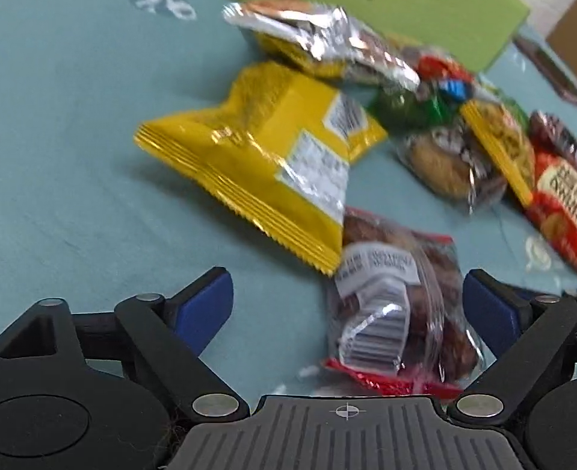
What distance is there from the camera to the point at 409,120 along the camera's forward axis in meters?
0.26

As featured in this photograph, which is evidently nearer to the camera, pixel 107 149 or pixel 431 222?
pixel 107 149

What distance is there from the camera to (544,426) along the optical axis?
0.05 m

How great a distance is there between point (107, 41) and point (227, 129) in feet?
0.42

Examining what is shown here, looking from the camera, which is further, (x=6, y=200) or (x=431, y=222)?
(x=431, y=222)

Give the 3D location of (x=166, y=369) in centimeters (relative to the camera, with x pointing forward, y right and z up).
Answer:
(7.7, -2.2, -2.4)

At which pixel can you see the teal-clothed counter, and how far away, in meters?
(12,166), 0.171 meters

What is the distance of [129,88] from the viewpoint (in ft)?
0.73

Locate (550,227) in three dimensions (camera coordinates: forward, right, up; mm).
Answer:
(271, 178, 1)

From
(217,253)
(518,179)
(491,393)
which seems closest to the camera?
(491,393)

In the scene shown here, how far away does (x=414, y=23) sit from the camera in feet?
1.14

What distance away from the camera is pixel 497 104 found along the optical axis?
244 millimetres

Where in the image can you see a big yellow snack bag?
(272,152)

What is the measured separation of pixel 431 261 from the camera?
186 mm

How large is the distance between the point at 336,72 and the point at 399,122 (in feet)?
0.22

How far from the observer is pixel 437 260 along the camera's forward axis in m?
0.19

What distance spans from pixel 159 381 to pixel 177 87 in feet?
0.65

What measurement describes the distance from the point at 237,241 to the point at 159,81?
4.23 inches

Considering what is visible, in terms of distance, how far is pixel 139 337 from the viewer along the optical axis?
0.284 ft
